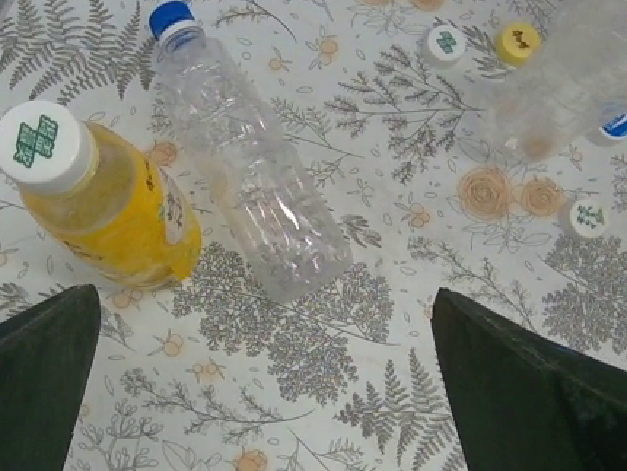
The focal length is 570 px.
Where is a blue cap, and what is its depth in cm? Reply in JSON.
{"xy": [174, 10], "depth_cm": 38.1}
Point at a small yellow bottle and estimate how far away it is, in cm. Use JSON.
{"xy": [94, 191], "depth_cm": 20.6}
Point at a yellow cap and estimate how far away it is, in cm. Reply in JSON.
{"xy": [518, 40], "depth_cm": 42.1}
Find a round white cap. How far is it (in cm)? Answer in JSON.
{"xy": [446, 43], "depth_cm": 42.3}
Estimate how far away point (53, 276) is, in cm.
39.2
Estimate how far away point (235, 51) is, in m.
0.424
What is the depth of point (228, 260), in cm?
39.9
